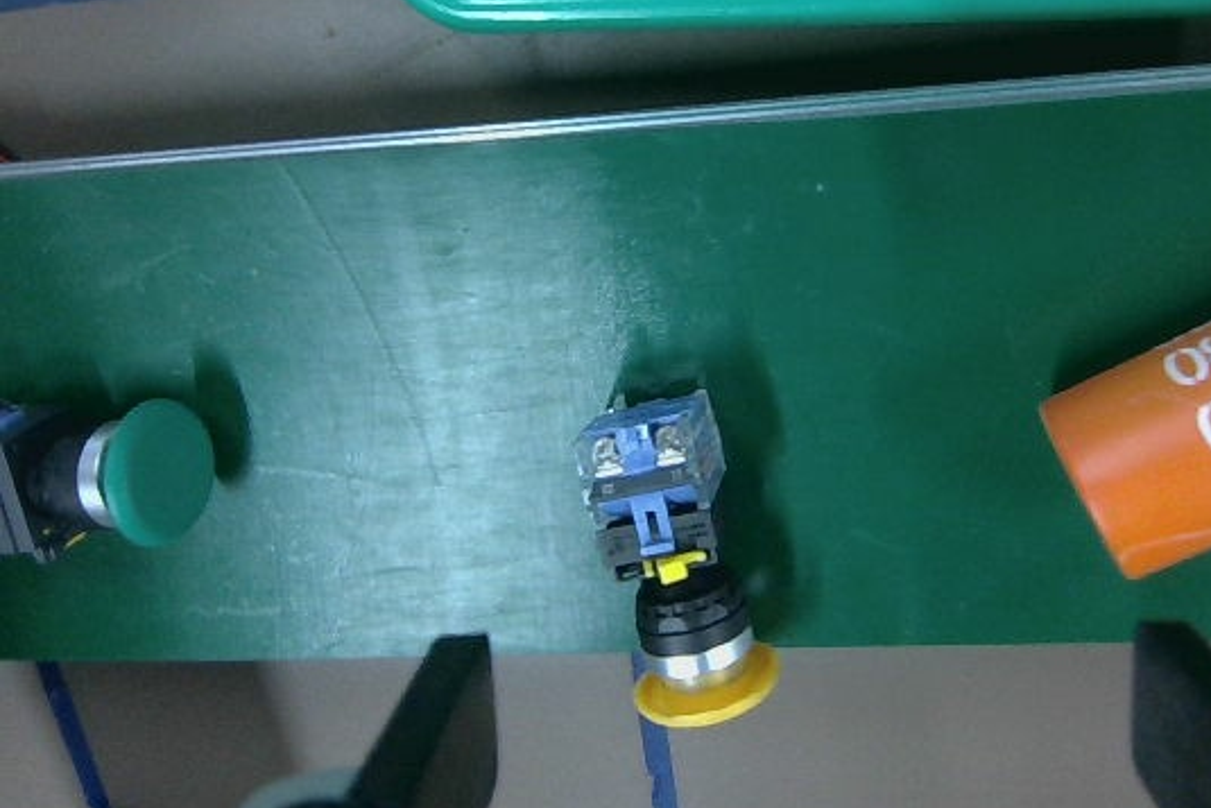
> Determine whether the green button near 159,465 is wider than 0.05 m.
No.
